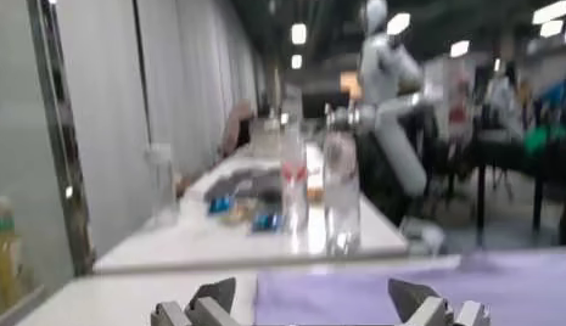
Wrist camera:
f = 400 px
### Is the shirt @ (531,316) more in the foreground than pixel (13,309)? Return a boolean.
True

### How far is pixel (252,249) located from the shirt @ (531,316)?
It comes to 18.3 in.

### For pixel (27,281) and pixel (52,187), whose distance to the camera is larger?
The more distant is pixel (52,187).

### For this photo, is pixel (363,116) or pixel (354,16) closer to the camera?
Pixel (363,116), by the look of it.

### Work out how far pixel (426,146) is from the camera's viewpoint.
Pixel (426,146) sits about 156.4 in away.

